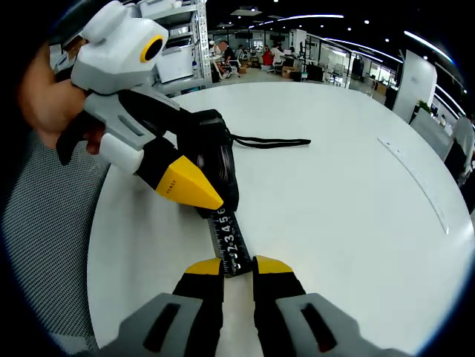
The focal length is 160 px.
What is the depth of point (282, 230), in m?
0.140
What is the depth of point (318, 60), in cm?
340.8
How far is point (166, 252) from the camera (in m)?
0.128
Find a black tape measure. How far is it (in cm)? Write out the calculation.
Location: (228, 241)
Edges: (214, 247), (242, 236)
Size in pixels = √((242 - 214)² + (247 - 236)²) = 30 px
Actual size ≈ 2.5 cm
Depth = focal length × actual size / size in pixels = 160 × 2.5 / 30 = 13.3 cm
